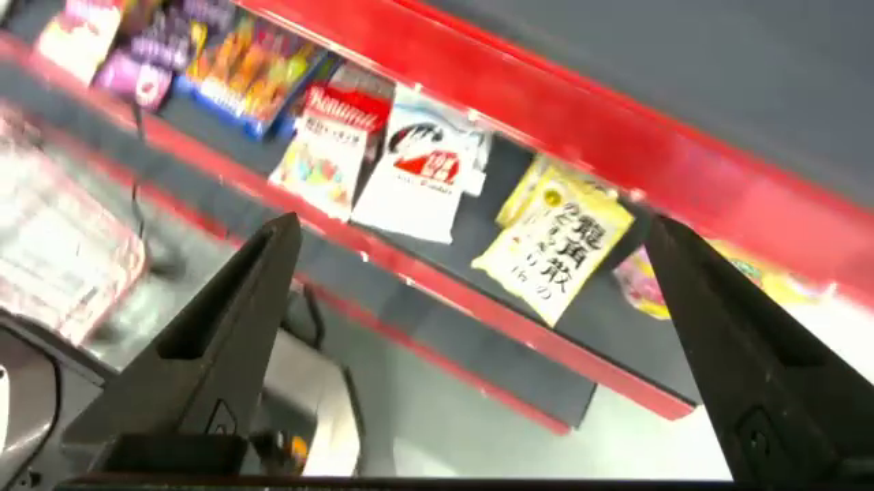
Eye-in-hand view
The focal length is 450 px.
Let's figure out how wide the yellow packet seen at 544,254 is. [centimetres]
11.7

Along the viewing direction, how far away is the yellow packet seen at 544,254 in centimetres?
58.5

